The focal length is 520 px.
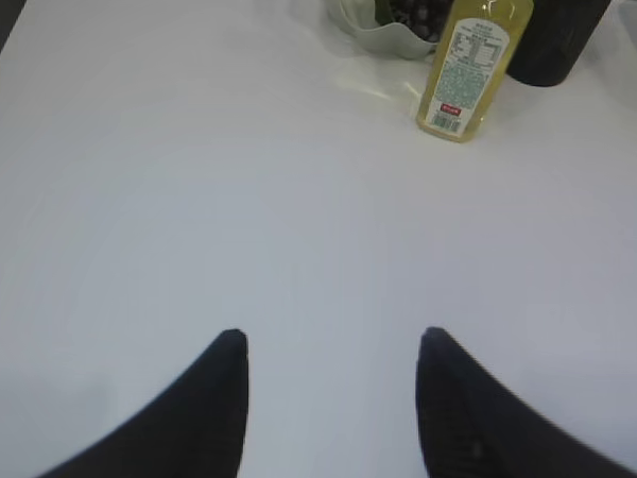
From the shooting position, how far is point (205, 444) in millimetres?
85

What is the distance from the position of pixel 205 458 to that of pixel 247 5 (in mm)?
592

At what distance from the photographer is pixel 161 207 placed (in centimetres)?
43.0

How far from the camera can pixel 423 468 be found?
1.097 feet

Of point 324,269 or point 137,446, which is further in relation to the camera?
point 324,269

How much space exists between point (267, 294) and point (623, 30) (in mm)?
557

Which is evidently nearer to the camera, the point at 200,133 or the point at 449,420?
the point at 449,420

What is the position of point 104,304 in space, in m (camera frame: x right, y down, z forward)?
(-0.153, 0.047, 0.380)

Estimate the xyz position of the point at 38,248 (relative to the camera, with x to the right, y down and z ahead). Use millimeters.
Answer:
(-211, 7, 401)

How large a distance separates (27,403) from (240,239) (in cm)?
17.9

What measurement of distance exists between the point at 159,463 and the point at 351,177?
0.41 meters

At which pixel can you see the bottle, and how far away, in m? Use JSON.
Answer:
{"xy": [470, 65], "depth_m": 0.430}

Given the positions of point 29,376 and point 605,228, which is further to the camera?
point 605,228

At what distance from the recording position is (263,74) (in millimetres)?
531

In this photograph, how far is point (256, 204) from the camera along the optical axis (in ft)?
1.44

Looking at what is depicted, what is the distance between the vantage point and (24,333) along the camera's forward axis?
36.4 centimetres

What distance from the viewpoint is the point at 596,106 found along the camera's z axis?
547 millimetres

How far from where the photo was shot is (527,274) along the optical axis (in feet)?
1.38
